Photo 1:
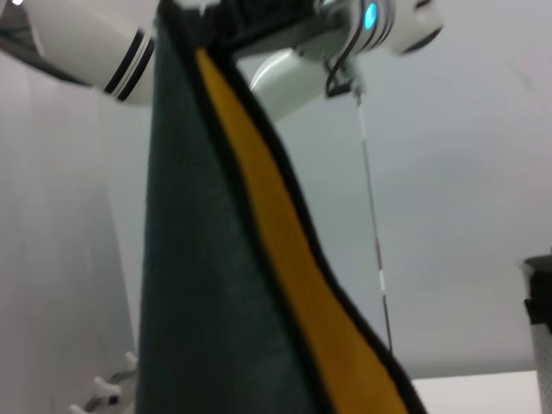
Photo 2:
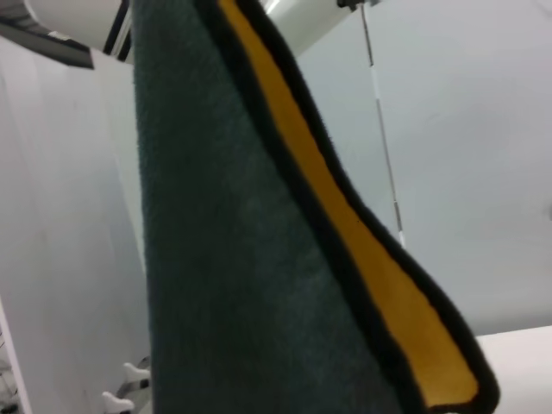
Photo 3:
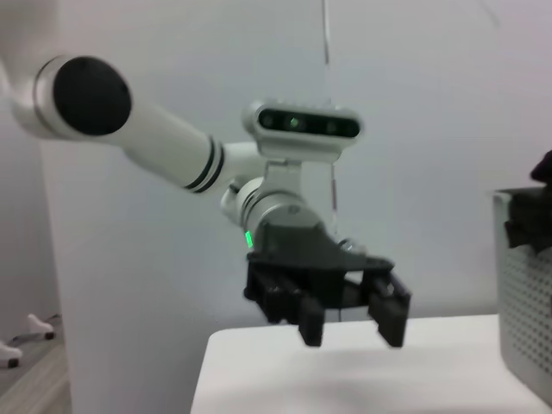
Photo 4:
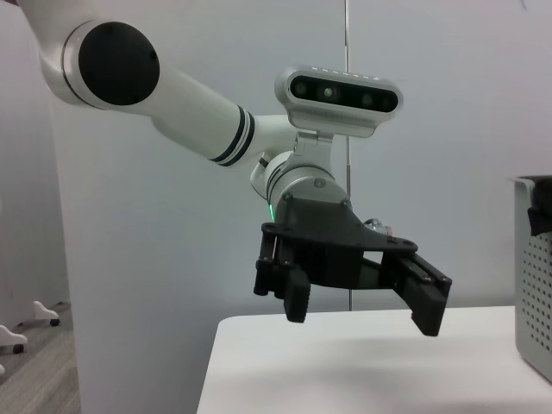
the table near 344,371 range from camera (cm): 55
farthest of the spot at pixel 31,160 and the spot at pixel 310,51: spot at pixel 31,160
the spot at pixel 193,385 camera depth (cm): 77
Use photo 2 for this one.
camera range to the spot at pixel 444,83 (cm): 73
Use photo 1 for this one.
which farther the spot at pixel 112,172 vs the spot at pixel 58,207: spot at pixel 58,207
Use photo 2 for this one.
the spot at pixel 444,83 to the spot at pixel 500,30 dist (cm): 10
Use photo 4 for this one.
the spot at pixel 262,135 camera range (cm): 47
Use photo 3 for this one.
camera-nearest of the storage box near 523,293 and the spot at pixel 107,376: storage box near 523,293
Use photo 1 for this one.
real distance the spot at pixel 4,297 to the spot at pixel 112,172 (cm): 190
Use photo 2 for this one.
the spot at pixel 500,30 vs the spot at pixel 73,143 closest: spot at pixel 500,30
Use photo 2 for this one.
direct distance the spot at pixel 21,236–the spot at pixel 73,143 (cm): 70
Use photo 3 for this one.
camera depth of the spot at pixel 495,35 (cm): 73
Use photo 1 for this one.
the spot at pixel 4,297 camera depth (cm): 239
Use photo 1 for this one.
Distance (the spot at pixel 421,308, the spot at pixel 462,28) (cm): 41
